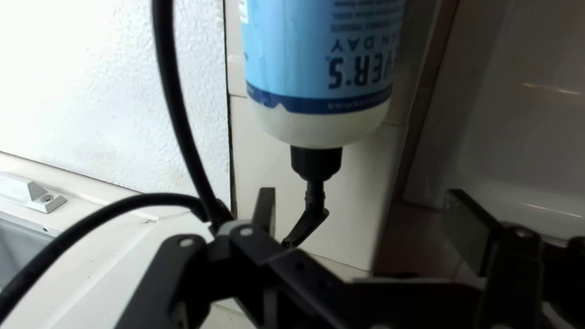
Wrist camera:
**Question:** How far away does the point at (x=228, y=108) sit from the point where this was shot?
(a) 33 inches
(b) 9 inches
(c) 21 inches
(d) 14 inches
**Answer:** (b)

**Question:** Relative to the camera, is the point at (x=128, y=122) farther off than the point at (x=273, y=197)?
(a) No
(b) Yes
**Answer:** (b)

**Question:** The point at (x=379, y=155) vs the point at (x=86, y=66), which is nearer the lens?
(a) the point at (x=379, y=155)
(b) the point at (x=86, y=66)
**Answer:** (a)

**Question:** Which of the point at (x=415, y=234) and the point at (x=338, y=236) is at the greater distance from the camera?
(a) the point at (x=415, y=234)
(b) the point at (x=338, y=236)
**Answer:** (a)

